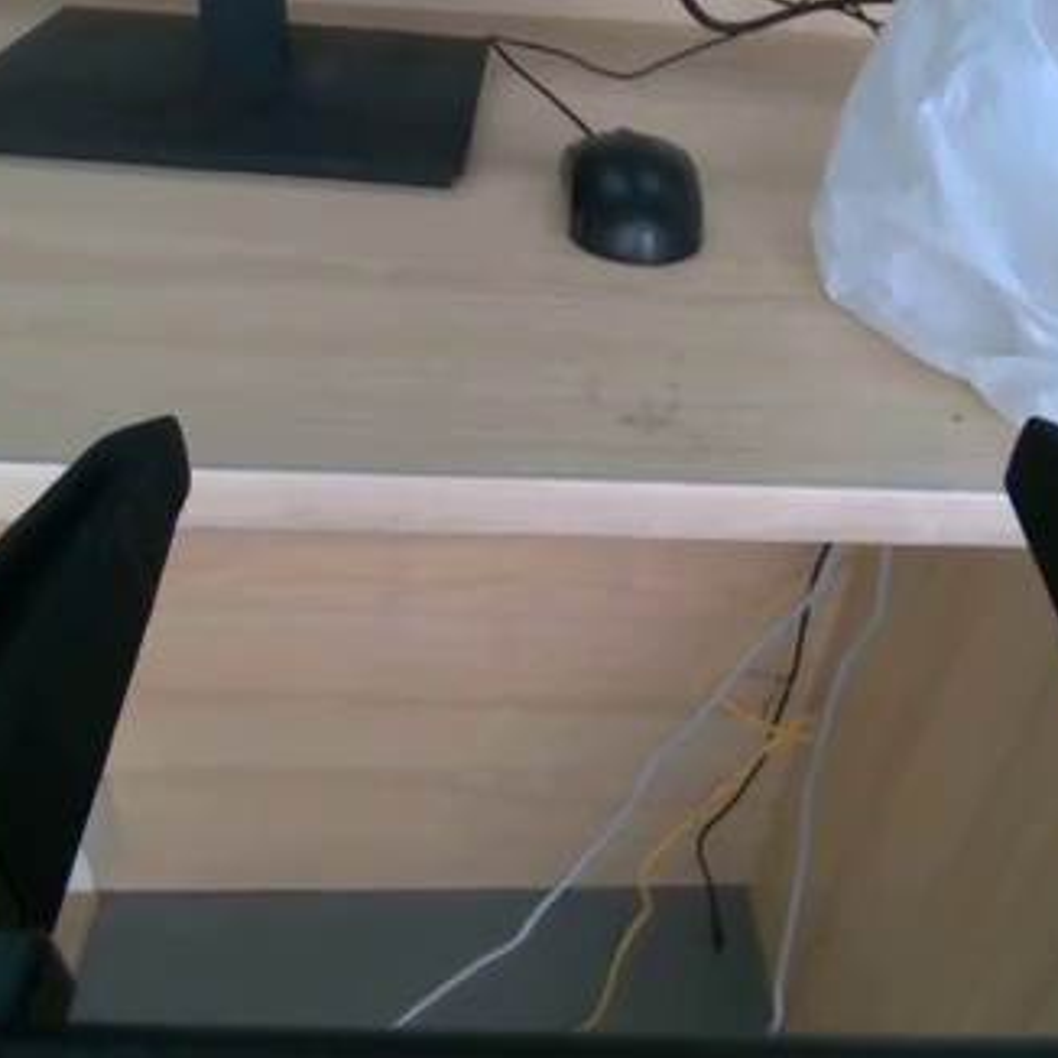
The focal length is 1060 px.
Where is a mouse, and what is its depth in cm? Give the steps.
Location: (634, 183)
Opposite edges: (569, 197), (699, 197)
Span in pixels = 699 - 569 = 130 px
Real span ≈ 5.0 cm
Depth = focal length × real span / span in pixels = 1060 × 5.0 / 130 = 40.8 cm
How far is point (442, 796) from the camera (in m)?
1.143
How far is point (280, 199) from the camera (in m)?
0.424
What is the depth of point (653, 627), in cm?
100.5
